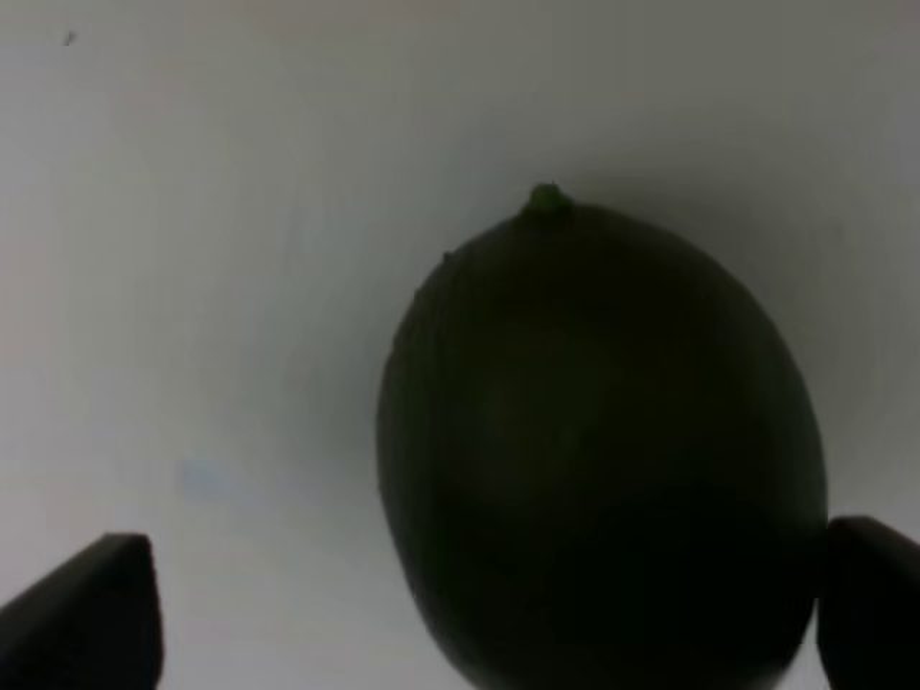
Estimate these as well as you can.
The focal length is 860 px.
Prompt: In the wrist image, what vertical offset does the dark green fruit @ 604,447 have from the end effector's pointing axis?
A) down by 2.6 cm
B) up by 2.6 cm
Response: B

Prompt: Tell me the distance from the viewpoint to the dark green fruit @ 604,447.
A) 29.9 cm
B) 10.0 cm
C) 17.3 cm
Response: B

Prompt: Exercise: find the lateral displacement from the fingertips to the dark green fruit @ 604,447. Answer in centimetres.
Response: right by 1.2 cm

